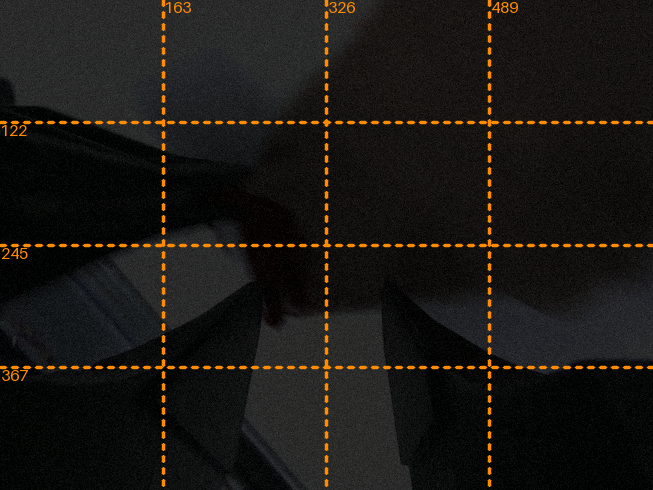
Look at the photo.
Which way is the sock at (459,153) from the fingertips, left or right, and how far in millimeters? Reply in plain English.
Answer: 41 millimetres to the right, roughly.
